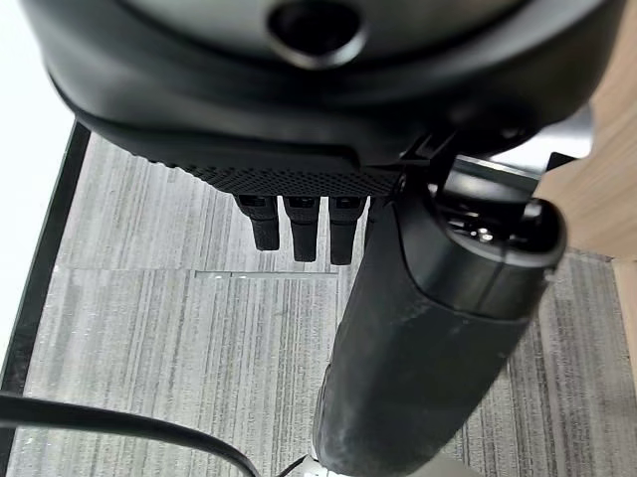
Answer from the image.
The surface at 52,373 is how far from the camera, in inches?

About 21.5 in.

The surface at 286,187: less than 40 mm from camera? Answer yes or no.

No.

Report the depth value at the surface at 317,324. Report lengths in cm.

Roughly 53.6 cm.

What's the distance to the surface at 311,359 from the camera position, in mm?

The surface at 311,359 sits about 519 mm away.

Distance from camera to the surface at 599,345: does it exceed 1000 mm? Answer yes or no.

No.

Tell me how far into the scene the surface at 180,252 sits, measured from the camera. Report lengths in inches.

I'd say 23.5 in.

